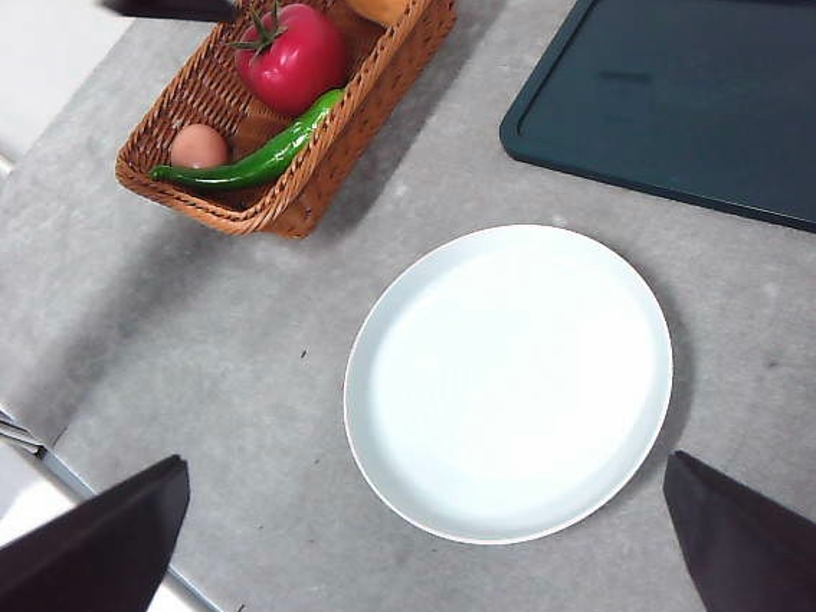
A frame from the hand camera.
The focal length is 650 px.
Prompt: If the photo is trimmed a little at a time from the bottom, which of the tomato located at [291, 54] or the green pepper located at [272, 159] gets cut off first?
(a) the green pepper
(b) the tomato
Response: (a)

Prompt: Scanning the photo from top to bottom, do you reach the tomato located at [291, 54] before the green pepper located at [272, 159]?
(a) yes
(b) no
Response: (a)

